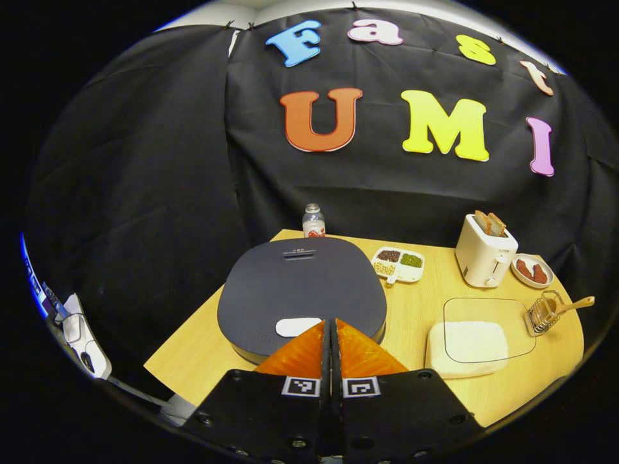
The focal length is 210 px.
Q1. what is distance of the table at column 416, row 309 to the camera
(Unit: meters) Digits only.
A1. 0.398

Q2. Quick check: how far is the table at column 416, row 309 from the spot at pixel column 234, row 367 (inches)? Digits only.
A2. 16.6

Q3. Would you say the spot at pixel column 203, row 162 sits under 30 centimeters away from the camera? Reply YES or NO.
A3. NO

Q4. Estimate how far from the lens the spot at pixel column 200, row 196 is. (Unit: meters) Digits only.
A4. 0.750

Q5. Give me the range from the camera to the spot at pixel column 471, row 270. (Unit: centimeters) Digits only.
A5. 41.8

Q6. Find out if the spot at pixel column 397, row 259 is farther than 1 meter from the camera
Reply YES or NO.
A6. NO

